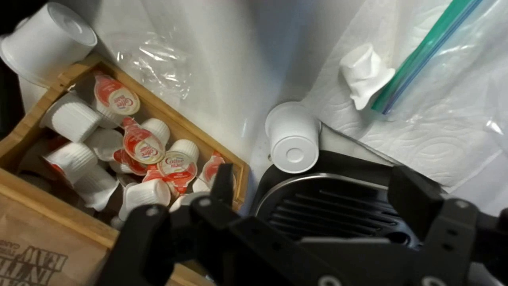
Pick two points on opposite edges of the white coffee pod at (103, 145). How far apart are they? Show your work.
Physical size ≈ 2.4 cm
Endpoints: (95, 153), (118, 131)
Apparent size = sqrt((118 - 95)^2 + (153 - 131)^2) = 32 px
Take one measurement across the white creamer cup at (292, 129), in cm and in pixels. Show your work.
Physical size ≈ 6.1 cm
Endpoints: (292, 101), (292, 173)
Apparent size = 173 - 101 = 72 px
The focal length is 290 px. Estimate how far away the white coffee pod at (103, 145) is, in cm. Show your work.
Depth = focal length * physical size / apparent size = 290 * 2.4 / 32 = 21.8 cm
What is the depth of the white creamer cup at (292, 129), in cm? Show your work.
Depth = focal length * physical size / apparent size = 290 * 6.1 / 72 = 24.6 cm
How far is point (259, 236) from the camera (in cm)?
8.9
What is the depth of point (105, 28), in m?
0.226
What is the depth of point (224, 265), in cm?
9.8
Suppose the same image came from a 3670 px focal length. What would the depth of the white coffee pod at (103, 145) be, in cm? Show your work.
Depth = focal length * physical size / apparent size = 3670 * 2.4 / 32 = 275.2 cm
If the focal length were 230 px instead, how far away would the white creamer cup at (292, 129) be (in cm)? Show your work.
Depth = focal length * physical size / apparent size = 230 * 6.1 / 72 = 19.5 cm
